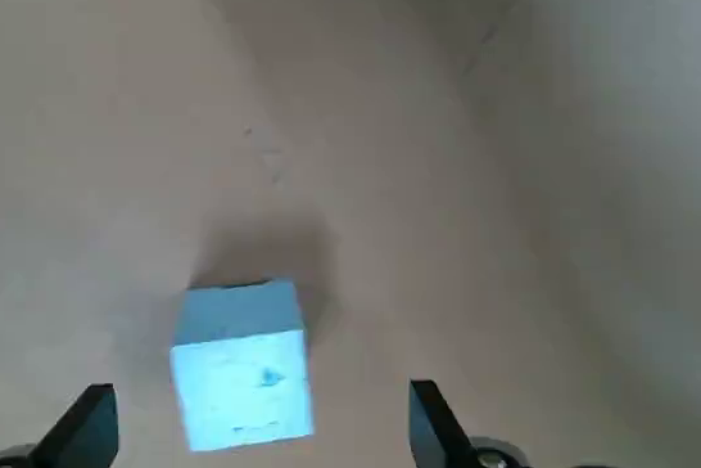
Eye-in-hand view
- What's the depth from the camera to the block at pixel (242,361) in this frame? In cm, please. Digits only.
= 23.4
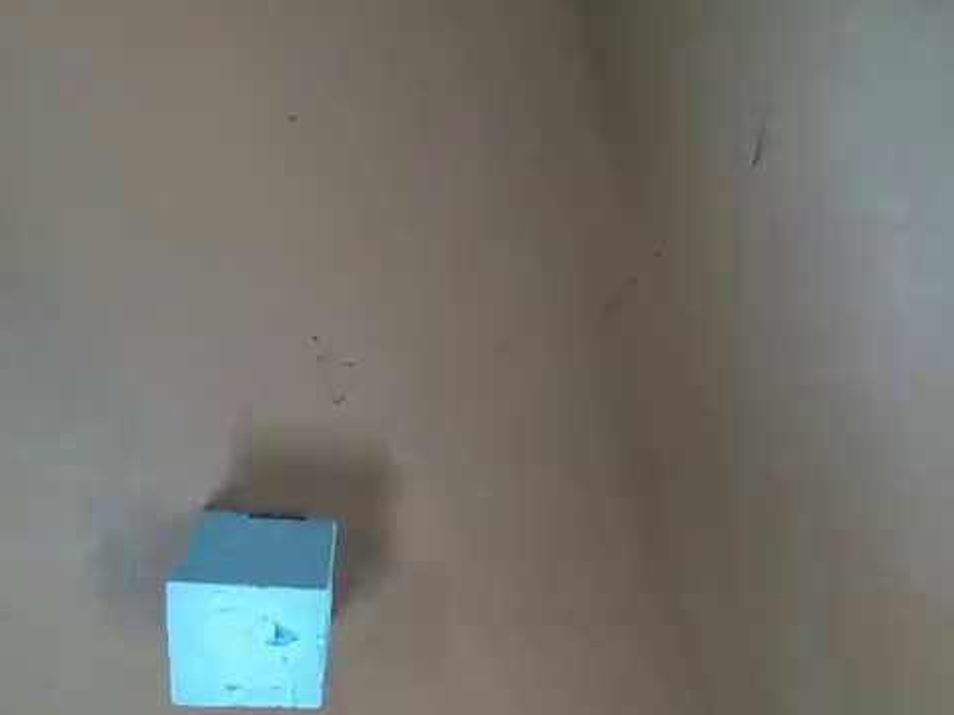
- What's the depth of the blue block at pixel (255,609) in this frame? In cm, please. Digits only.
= 30.9
